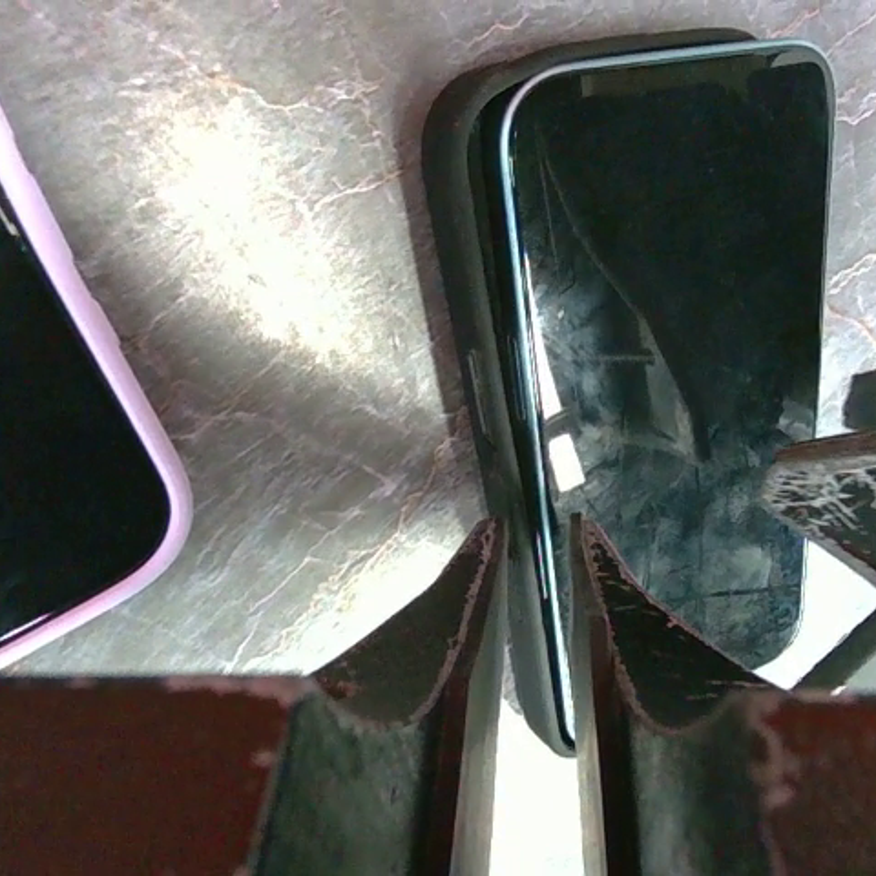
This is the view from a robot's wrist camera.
Determine whether the gripper lies to the right or left of the dark phone case near column 457, row 192 in image coordinates. Answer: Right.
In the photo, do the fingertips sit to the right or to the left of the black phone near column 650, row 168? Answer: Left.
